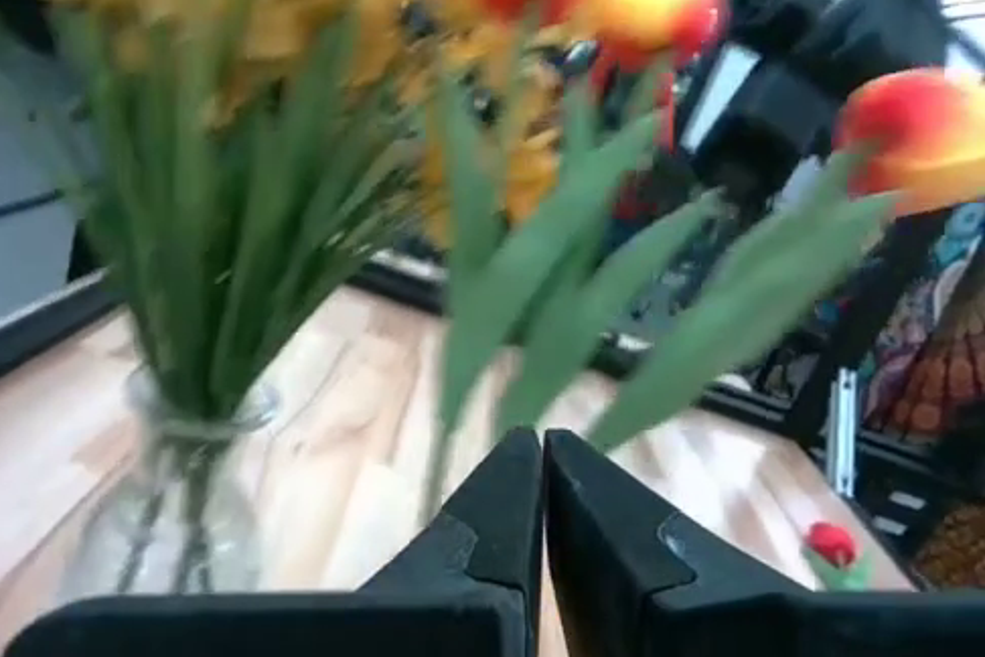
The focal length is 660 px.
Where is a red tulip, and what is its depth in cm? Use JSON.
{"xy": [963, 136], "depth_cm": 14.8}
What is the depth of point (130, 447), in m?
0.390
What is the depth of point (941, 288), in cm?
255.6
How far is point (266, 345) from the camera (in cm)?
22.8
